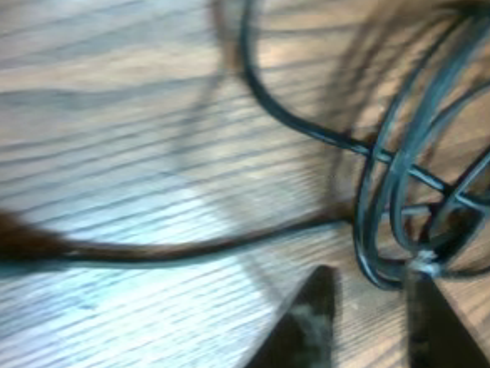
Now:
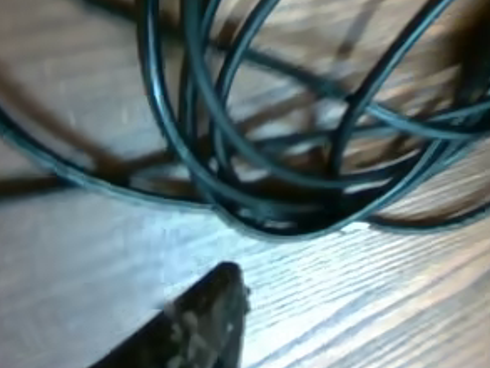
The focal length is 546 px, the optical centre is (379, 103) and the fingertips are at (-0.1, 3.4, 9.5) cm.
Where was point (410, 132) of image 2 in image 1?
[470, 208]
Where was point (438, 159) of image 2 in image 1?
[481, 226]
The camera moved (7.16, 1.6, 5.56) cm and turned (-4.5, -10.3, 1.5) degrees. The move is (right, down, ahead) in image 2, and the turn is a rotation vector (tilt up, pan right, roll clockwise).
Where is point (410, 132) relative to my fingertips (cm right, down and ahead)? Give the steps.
In image 1: (470, 208)
Lens distortion: small
Corrected for the turn = (470, 208) rotated by (4.5, 10.3, -1.5) degrees = (576, 164)
Shift in x = 576 − 410 = 166 px
Pixels from centre = 576 − 379 = 197 px
Depth = (focal length × move right − pixels from centre × move ahead) ÷ shift = (546 × 7.16 − 197 × 5.56) ÷ 166 = (3909.36 − 1095.32) ÷ 166 = 2814.04 ÷ 166 = 17.0 cm
Right of the camera = (x − centre x) × depth ÷ focal length = (410 − 379) × 17.0 ÷ 546 = 1.0 cm
Down from the camera = (y − centre y) × depth ÷ focal length = (132 − 103) × 17.0 ÷ 546 = 0.9 cm
From the fingertips = (right, down, depth) − fingertips = (1.0, 0.9, 17.0) − (-0.1, 3.4, 9.5) = (1.1, -2.5, 7.5) cm
If I closed now, would that point be between the fingertips? no
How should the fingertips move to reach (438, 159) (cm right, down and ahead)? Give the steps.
In image 1: (481, 226)
Lens distortion: small
Corrected for the turn = (481, 226) rotated by (4.5, 10.3, -1.5) degrees = (588, 183)
Shift in x = 588 − 438 = 150 px
Pixels from centre = 588 − 379 = 209 px
Depth = (focal length × move right − pixels from centre × move ahead) ÷ shift = (546 × 7.16 − 209 × 5.56) ÷ 150 = (3909.36 − 1162.04) ÷ 150 = 2747.32 ÷ 150 = 18.3 cm
Right of the camera = (x − centre x) × depth ÷ focal length = (438 − 379) × 18.3 ÷ 546 = 2.0 cm
Down from the camera = (y − centre y) × depth ÷ focal length = (159 − 103) × 18.3 ÷ 546 = 1.9 cm
From the fingertips = (right, down, depth) − fingertips = (2.0, 1.9, 18.3) − (-0.1, 3.4, 9.5) = (2.1, -1.5, 8.8) cm
If I closed now, would that point be between the fingertips? no
